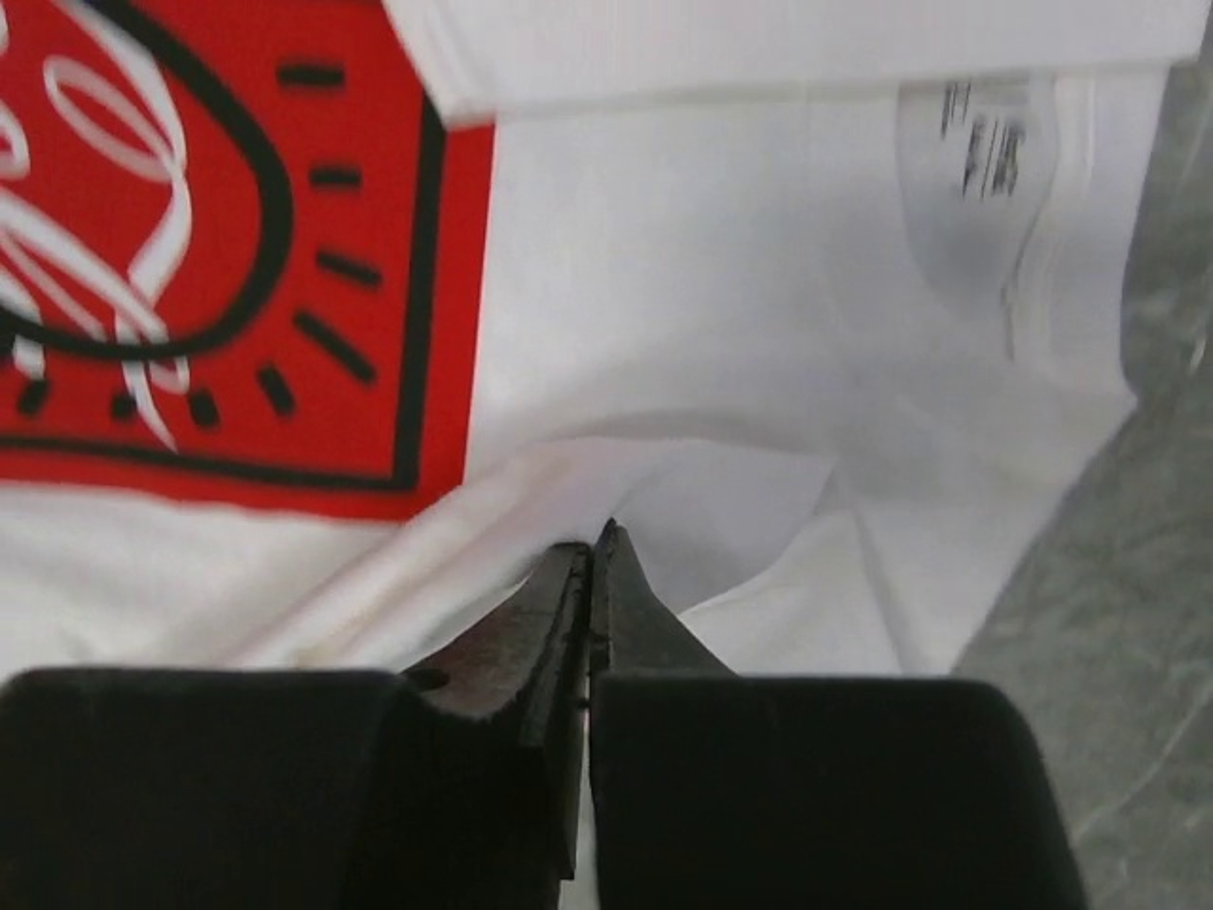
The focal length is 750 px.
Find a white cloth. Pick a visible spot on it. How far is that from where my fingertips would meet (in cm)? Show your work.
Where the fingertips would meet: at (595, 543), depth ≈ 14.9 cm
White cloth: at (520, 55), depth ≈ 16.8 cm
Forward = object depth - fingertip depth = 16.8 - 14.9 = 1.9 cm
Right of the fingertips ≈ -1.8 cm
Down from the fingertips ≈ -10.8 cm
Straight-line distance = sqrt(forward^2 + right^2 + down^2) = sqrt(1.9^2 + (-1.8)^2 + (-10.8)^2) = 11.1 cm
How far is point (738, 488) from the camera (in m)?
0.197
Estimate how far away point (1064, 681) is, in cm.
23.7
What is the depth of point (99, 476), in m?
0.188
